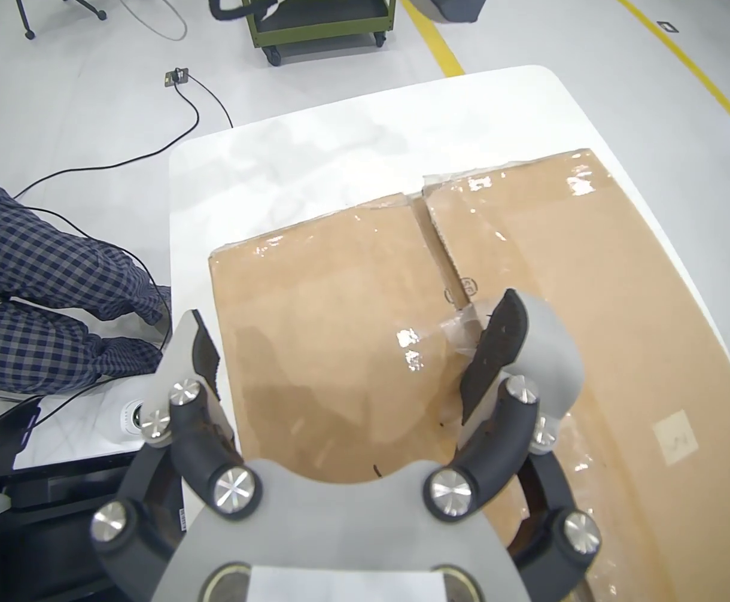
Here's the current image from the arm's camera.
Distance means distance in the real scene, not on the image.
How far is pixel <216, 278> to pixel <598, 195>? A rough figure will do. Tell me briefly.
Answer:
~9 inches
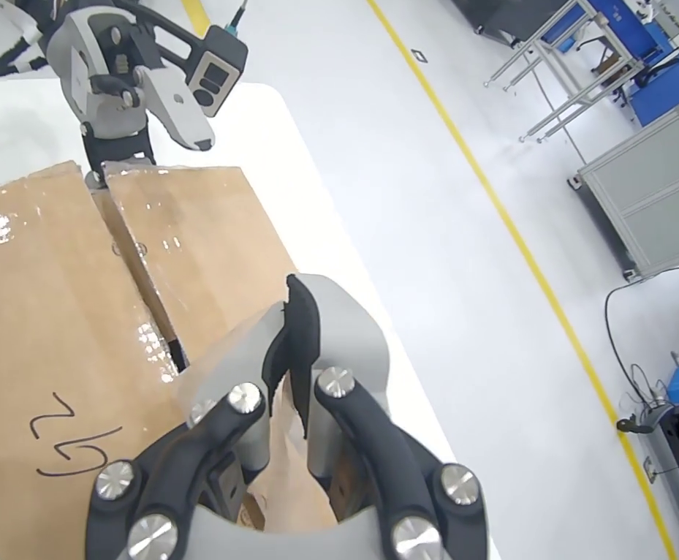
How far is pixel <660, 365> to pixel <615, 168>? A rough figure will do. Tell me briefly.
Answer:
~58 inches
